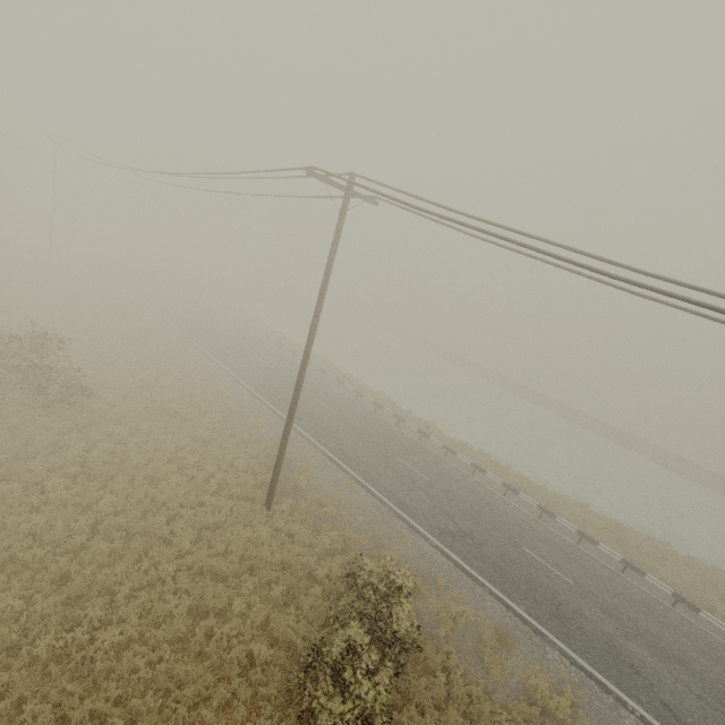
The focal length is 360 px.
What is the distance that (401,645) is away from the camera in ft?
33.0

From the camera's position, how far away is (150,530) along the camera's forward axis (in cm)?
1155

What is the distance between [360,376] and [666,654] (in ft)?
88.0

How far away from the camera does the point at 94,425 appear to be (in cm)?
1562

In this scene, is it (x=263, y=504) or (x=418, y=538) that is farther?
(x=418, y=538)

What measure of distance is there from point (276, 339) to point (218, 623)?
29.0 m

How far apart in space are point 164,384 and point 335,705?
17875 millimetres

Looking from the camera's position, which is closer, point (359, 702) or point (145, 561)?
point (359, 702)

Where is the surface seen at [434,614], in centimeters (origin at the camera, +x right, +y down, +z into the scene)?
(240, 839, 1207)

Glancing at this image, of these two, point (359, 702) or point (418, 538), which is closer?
point (359, 702)

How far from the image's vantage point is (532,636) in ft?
40.8

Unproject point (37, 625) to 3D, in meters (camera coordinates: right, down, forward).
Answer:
(-7.32, 5.94, 8.17)

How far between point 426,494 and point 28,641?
14662mm

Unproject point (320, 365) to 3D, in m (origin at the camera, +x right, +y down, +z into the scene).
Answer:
(-3.84, 0.26, 32.78)

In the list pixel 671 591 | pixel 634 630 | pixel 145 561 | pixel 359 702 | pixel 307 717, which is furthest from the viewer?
pixel 671 591

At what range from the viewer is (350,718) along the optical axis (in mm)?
7152

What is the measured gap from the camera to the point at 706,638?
48.5 ft

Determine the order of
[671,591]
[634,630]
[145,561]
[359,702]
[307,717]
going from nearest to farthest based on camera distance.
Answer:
[359,702] → [307,717] → [145,561] → [634,630] → [671,591]
